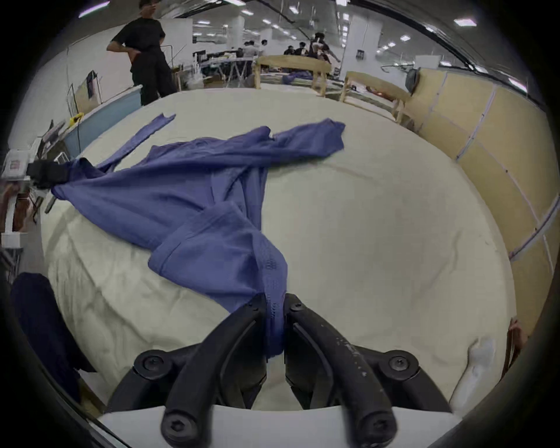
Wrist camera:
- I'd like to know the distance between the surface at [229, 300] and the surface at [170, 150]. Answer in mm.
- I'd say 311 millimeters.
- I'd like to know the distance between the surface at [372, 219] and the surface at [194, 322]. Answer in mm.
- I'd say 243 millimeters.
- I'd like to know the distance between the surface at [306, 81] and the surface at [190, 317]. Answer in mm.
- I'd say 2096 millimeters.
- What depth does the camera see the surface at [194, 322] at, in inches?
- It's 4.8 inches away.
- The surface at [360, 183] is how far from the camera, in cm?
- I'd say 25.0 centimeters.
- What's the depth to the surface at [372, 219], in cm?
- Its depth is about 20.6 centimeters.
